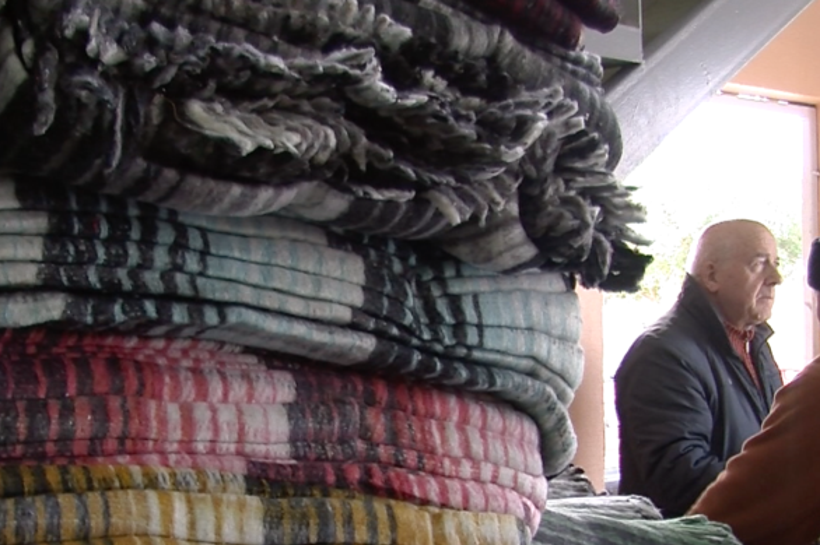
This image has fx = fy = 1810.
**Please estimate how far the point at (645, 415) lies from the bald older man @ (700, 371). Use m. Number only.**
0.20

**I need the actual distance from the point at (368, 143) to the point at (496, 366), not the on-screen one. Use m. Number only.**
0.26

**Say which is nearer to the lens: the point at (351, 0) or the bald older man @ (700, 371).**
point at (351, 0)

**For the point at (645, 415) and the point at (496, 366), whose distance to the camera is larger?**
point at (645, 415)

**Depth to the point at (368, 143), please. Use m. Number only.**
1.63

